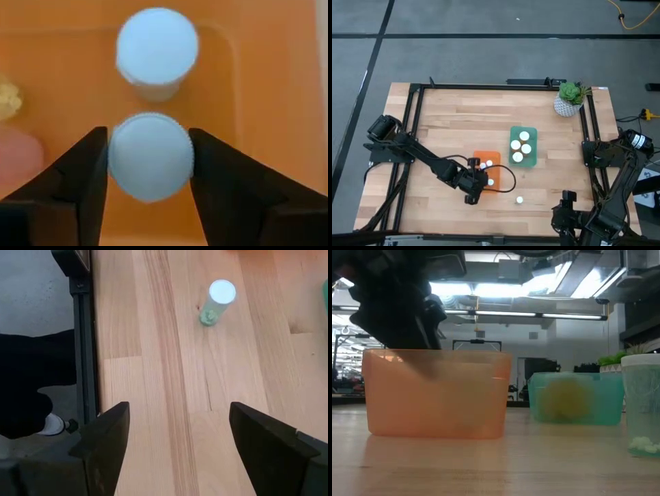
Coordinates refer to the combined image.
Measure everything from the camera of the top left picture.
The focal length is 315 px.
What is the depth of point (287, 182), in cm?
6.7
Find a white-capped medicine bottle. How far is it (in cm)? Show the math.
Location: (151, 161)
Endpoints: (151, 112), (151, 201)
Size in the image = 201 − 112 = 89 px
Real size ≈ 2.6 cm
Depth = focal length × real size / size in the image = 315 × 2.6 / 89 = 9.2 cm
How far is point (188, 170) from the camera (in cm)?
9.2
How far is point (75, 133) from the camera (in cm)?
16.6
